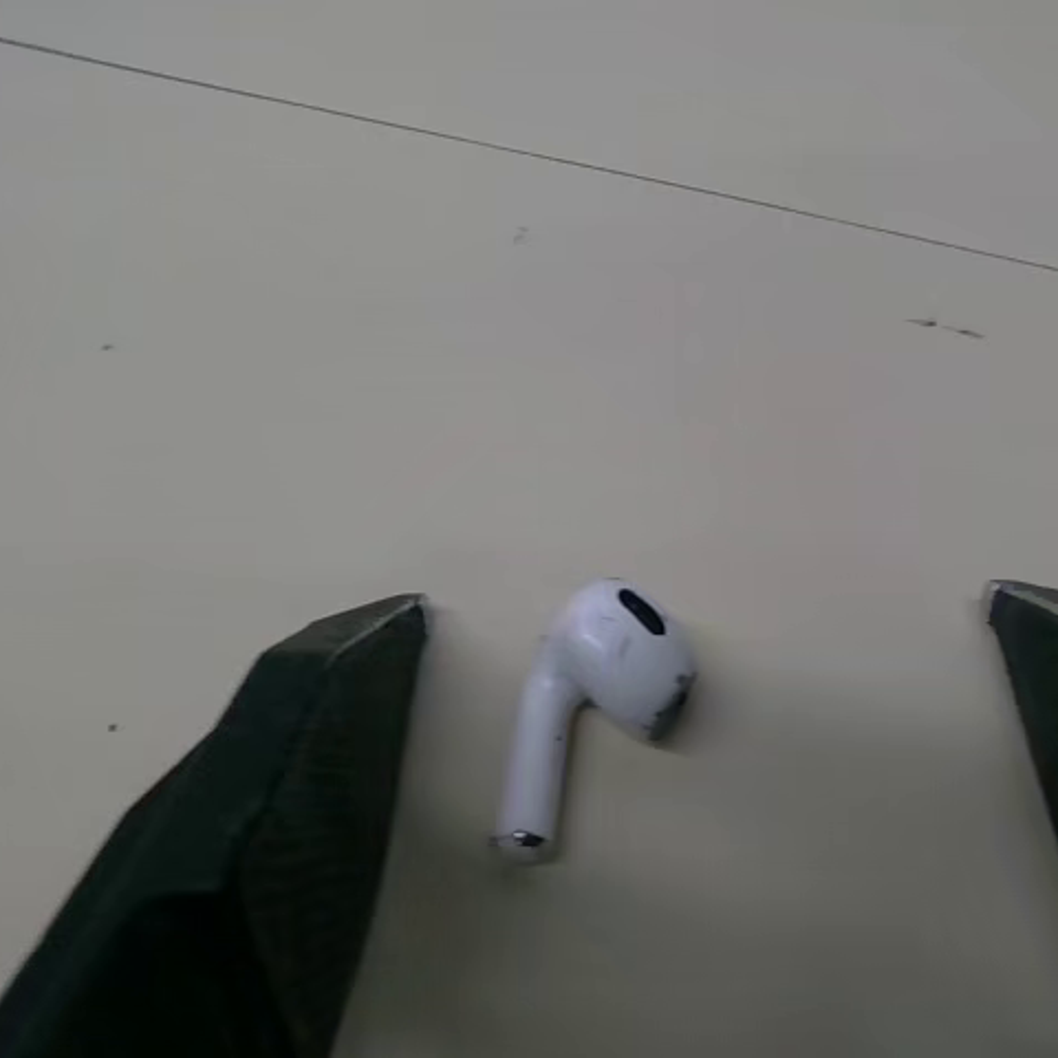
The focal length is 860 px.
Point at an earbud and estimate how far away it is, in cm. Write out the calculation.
Pixel: (616, 651)
Edges: (492, 843), (658, 610)
Size in the image = sqrt((658 - 492)**2 + (843 - 610)**2) = 286 px
True size ~ 3.1 cm
Depth = focal length * true size / size in the image = 860 * 3.1 / 286 = 9.3 cm
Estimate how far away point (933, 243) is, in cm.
16.4
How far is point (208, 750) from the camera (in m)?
0.063
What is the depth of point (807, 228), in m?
0.164
